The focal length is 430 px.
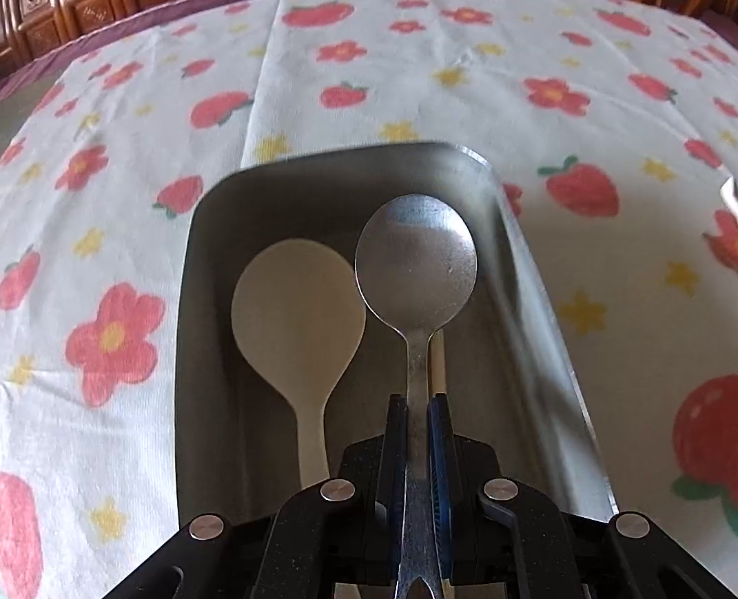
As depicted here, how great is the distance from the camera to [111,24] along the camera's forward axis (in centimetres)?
84.7

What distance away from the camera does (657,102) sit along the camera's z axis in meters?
0.278

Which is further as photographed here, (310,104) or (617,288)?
(310,104)

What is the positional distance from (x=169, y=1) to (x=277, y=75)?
3.239 ft

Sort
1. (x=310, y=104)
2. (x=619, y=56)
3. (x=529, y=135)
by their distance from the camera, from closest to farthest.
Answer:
(x=529, y=135), (x=310, y=104), (x=619, y=56)

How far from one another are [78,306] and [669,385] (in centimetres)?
31.7

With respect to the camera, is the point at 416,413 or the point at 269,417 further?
the point at 269,417

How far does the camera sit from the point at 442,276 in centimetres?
14.7

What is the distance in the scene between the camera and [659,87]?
0.960 feet

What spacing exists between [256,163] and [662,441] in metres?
0.270

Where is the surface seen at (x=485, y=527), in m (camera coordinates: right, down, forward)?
(0.022, 0.044, 0.072)

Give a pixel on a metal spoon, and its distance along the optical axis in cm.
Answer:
(417, 263), 15.0 cm

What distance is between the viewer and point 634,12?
0.413 metres

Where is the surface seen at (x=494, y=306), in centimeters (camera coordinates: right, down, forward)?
(5.6, 0.3, 18.3)

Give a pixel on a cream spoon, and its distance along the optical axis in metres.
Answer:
(299,308), 0.167 metres

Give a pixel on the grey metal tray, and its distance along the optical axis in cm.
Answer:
[515, 246], 14.2 cm

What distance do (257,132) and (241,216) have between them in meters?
0.127

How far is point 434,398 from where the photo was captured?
116 millimetres

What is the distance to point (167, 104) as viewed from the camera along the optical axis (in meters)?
0.310

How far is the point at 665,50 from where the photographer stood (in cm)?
34.4
